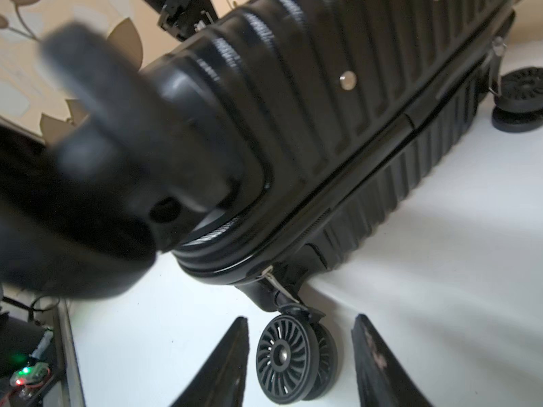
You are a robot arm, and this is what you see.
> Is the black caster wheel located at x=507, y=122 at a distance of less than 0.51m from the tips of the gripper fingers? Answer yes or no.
Yes
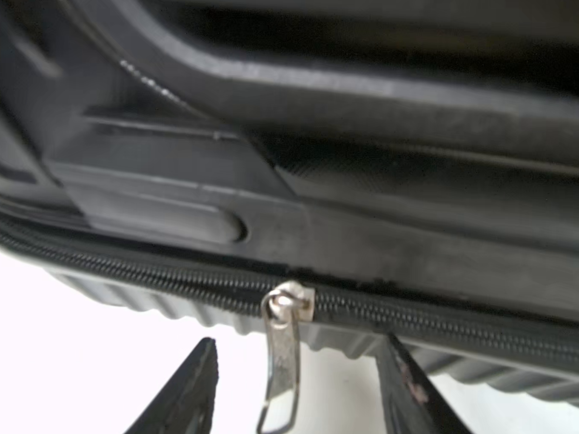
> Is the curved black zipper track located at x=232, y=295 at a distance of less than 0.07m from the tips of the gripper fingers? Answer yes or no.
Yes
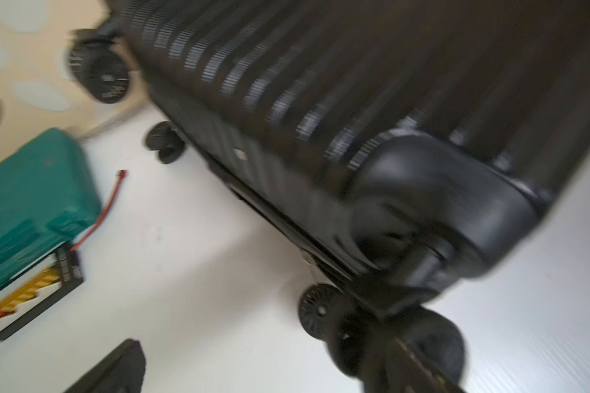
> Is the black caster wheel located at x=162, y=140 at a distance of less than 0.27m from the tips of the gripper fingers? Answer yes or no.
No
